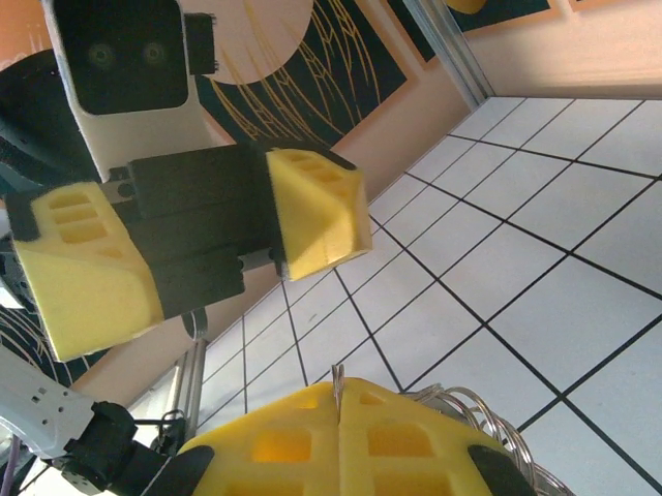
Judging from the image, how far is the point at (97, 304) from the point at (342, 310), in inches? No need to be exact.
18
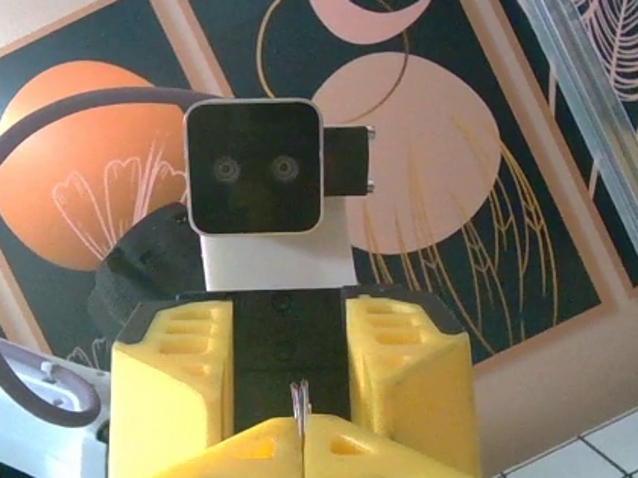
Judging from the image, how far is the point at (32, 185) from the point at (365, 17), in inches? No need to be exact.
18
